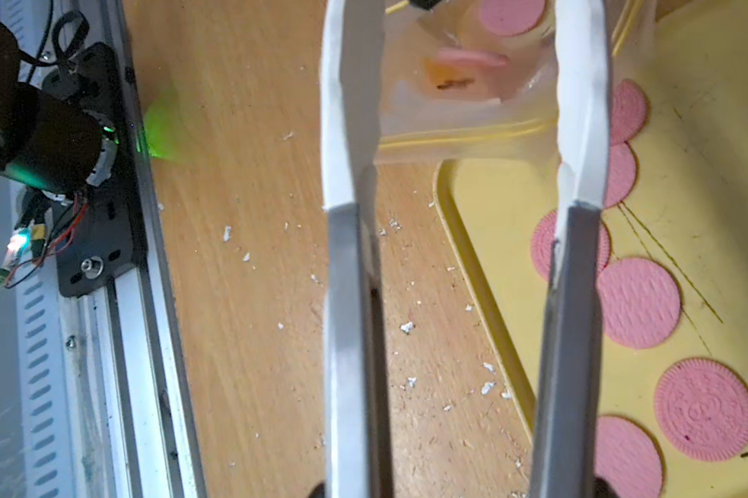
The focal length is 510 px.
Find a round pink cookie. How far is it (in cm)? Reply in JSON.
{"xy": [705, 402], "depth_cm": 24.2}
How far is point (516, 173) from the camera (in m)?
0.303
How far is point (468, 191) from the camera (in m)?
0.309
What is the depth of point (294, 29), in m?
0.388
